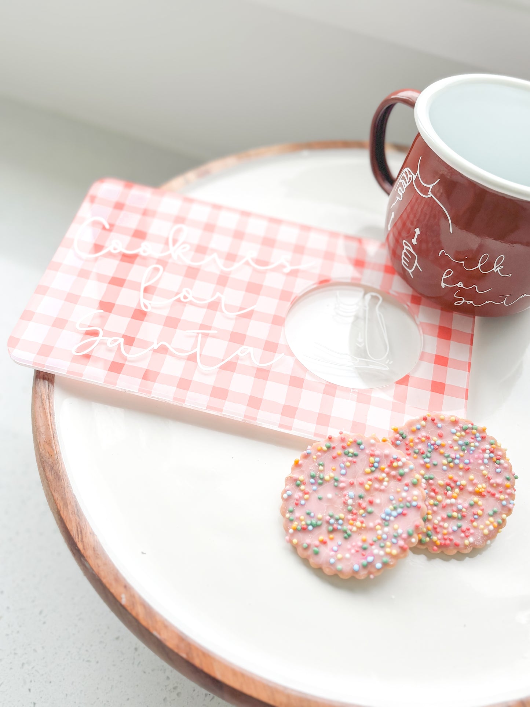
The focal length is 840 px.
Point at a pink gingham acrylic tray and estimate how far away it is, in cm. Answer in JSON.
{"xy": [234, 317], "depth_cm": 38.5}
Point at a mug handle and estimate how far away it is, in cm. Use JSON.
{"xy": [380, 133], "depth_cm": 40.1}
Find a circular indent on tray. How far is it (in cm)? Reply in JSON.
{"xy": [353, 334], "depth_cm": 38.8}
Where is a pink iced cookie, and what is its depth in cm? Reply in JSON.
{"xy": [352, 505], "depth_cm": 33.2}
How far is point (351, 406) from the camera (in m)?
0.363
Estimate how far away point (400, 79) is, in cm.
53.5
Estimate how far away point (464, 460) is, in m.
0.344
